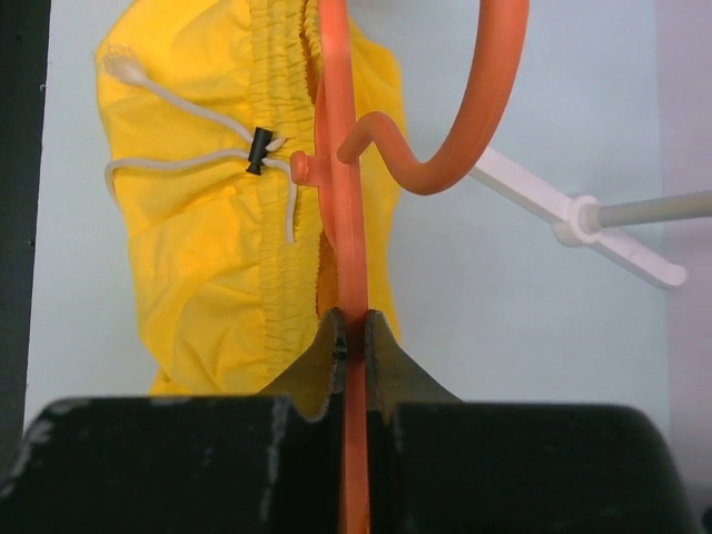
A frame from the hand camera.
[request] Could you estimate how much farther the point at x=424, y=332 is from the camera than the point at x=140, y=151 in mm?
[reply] about 130 millimeters
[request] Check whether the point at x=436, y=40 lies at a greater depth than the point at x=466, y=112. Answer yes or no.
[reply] yes
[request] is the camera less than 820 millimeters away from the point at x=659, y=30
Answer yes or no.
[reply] yes
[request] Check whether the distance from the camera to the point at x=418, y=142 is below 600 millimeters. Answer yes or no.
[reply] yes
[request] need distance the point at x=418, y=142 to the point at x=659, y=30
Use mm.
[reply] about 447 millimeters
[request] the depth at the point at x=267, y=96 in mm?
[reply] about 278 millimeters
